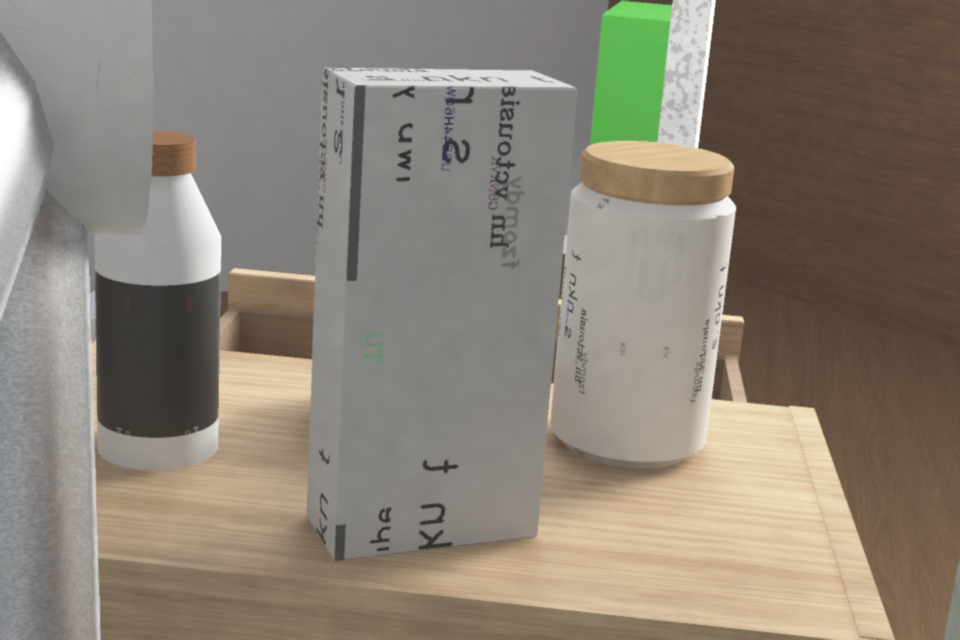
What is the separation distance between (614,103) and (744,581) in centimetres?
165.5

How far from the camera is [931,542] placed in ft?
10.308

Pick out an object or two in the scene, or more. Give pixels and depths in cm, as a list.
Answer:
- bottle [160,324]: 58.6 cm
- box [435,305]: 52.2 cm

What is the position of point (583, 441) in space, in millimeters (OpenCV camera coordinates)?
(47, 55, 643)

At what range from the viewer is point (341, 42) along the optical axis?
4570 millimetres

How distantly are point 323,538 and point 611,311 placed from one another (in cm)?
16.2

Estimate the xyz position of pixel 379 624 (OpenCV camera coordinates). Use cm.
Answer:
(-3.7, 11.3, 52.7)

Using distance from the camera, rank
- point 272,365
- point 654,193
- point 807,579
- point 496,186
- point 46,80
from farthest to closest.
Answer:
1. point 272,365
2. point 654,193
3. point 807,579
4. point 496,186
5. point 46,80

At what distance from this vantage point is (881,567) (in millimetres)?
3009

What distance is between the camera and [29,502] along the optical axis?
1.217ft

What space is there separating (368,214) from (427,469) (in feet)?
0.342

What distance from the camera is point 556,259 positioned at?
0.534 m

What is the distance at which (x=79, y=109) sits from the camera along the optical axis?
1.200 ft

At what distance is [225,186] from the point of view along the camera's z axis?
4.427 metres

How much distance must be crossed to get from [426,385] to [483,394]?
24mm

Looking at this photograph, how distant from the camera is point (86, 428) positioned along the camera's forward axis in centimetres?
39.2

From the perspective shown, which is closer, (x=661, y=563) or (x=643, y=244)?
(x=661, y=563)

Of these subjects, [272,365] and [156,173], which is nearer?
[156,173]
